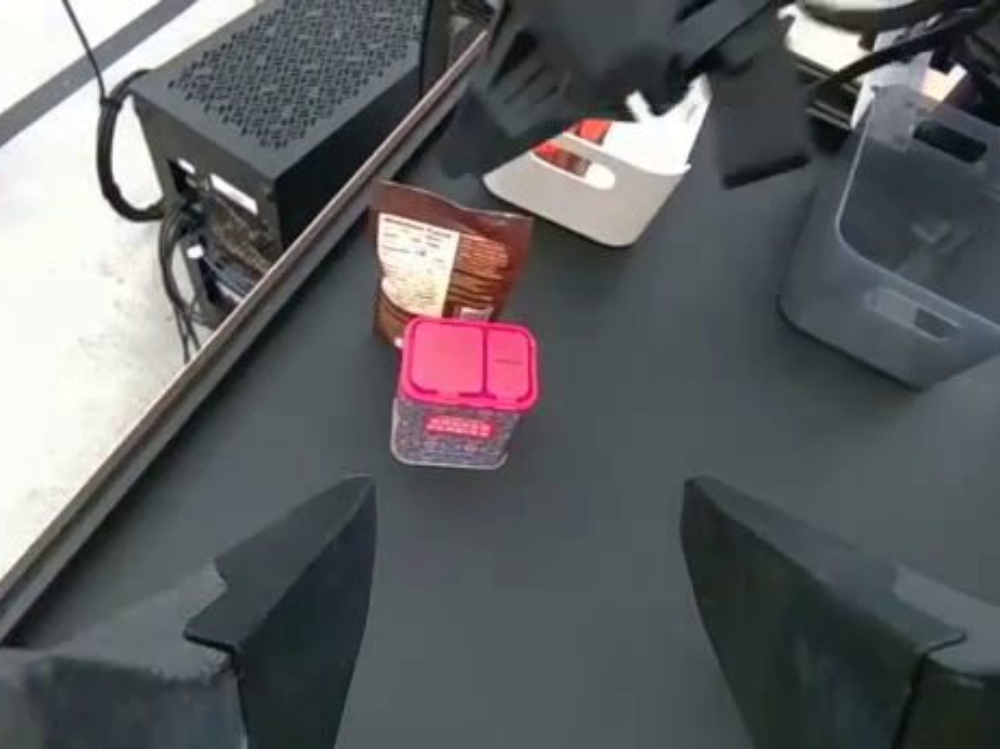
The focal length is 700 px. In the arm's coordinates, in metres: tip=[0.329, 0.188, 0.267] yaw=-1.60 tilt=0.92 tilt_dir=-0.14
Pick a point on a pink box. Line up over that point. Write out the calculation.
Pink box: pixel (466, 388)
Spot straight below the gripper: (404, 733)
Offset right in the picture ~ 0.016 m
Offset up in the picture ~ 0.140 m
Picture right, in the arm's axes = (cos(yaw), sin(yaw)) = (cos(-1.60), sin(-1.60)) = (-0.029, -1.000)
Picture up, in the arm's axes = (-sin(yaw), cos(yaw)) = (1.000, -0.029)
Move = offset right * picture right + offset up * picture up = 0.016 * (-0.029, -1.000) + 0.140 * (1.000, -0.029) = (0.140, -0.020) m
New position = tip + move = (0.329, 0.188) + (0.140, -0.020) = (0.469, 0.168) m
Distance to move = sqrt(0.140**2 + (-0.020)**2) = 0.141 m
Lined up before moving (within 0.02 m)? 0.141 >= 0.02, so no
